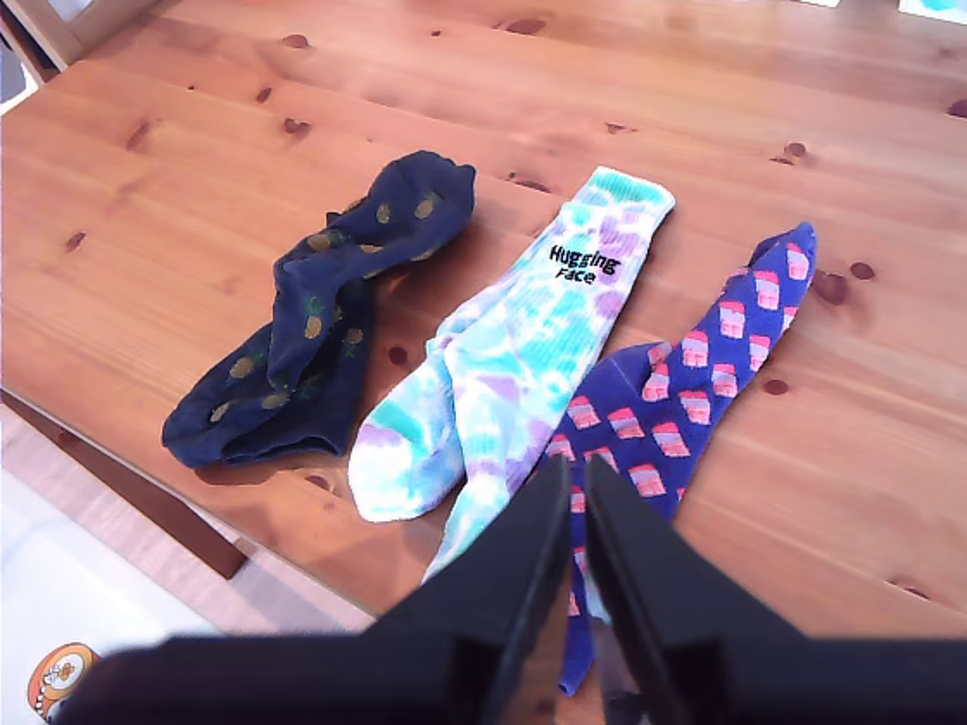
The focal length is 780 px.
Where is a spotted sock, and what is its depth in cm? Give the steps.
Position in the image: (646, 409)
Edges: (575, 393), (696, 463)
Size in the image = sqrt((696 - 575)^2 + (463 - 393)^2) = 140 px
Actual size ≈ 8.3 cm
Distance from the camera = focal length * actual size / size in the image = 780 * 8.3 / 140 = 46.2 cm
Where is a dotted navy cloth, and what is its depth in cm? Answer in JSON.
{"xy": [282, 396], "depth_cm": 48.4}
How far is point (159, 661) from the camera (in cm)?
5.5
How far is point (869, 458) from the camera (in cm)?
43.0
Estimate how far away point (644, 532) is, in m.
0.101
